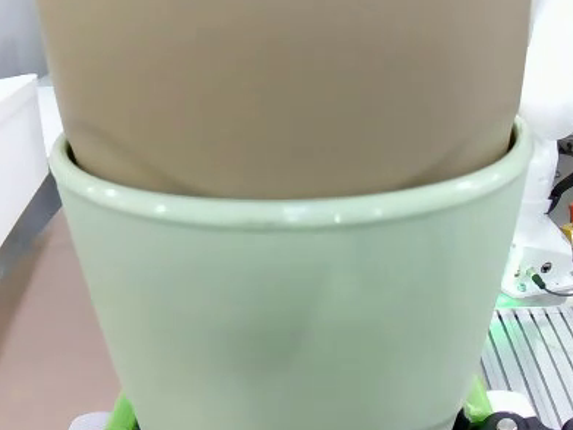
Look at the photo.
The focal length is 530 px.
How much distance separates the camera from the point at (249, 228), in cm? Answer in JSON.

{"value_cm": 6.1}

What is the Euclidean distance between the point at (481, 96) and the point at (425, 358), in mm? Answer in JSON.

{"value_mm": 39}

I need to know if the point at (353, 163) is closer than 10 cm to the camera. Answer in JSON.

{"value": true}

